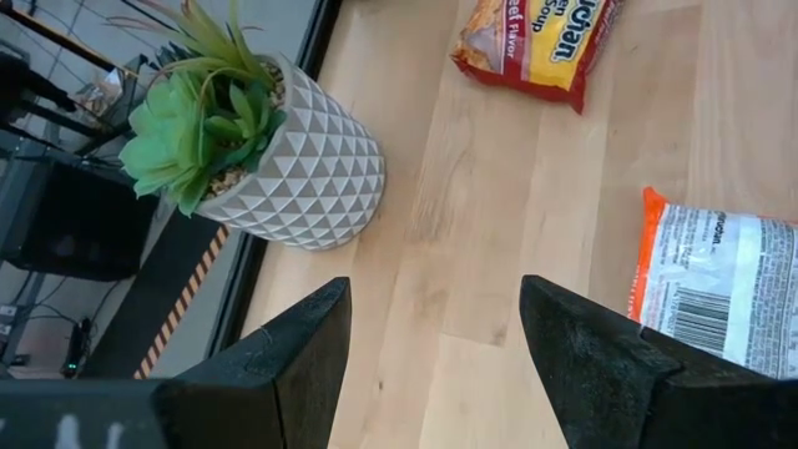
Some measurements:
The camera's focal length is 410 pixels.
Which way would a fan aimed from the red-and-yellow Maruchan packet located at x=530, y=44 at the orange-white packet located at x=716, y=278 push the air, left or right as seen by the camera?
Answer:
right
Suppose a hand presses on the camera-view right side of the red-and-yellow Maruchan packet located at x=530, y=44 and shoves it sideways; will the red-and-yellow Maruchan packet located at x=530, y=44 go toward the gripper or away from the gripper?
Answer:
toward the gripper
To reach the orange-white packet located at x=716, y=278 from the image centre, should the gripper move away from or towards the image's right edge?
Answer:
towards
